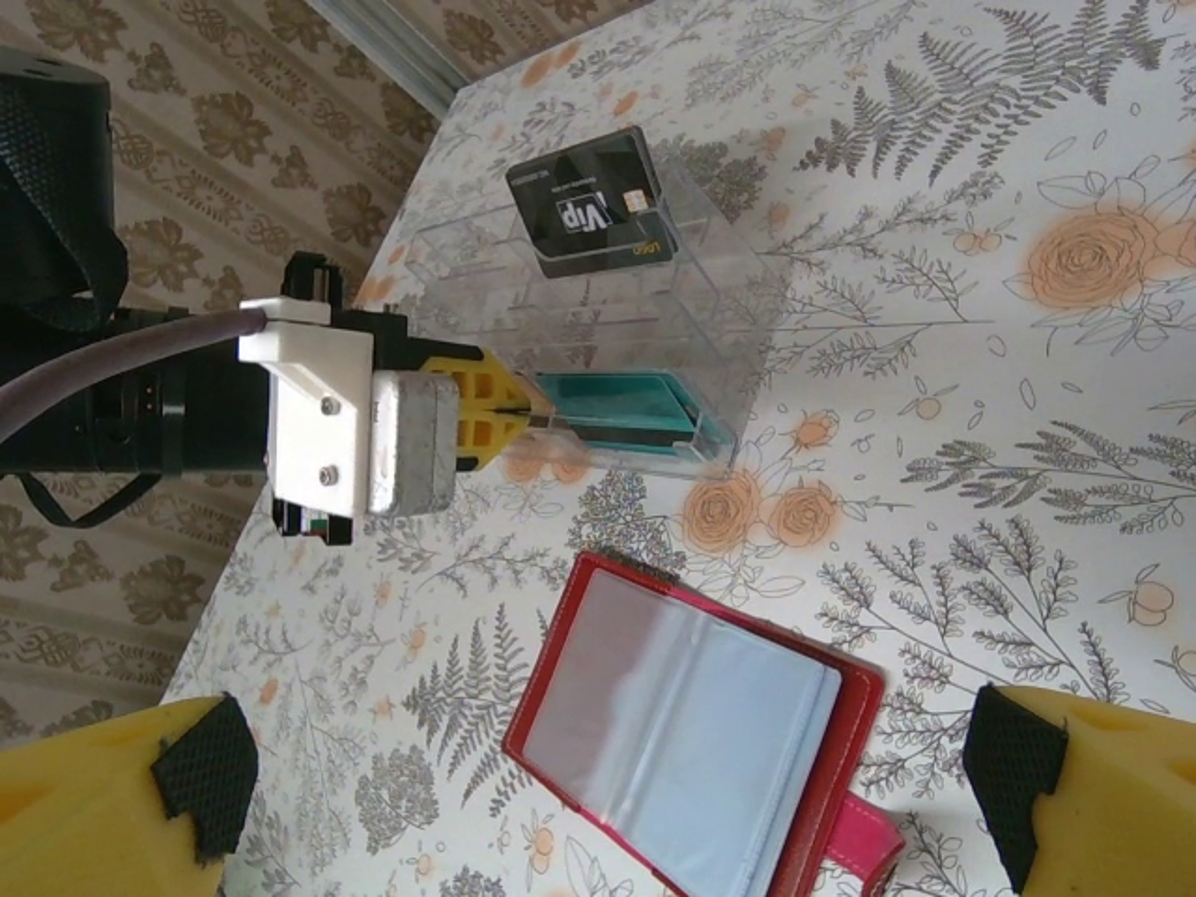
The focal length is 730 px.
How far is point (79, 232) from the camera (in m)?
0.208
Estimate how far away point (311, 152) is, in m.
0.741
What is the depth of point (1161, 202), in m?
0.259
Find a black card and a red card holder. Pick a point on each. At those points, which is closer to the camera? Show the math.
Black card: at (583, 197), depth ≈ 32.6 cm
Red card holder: at (841, 826), depth ≈ 24.2 cm
Depths: 24.2 < 32.6
Closer to the camera: red card holder
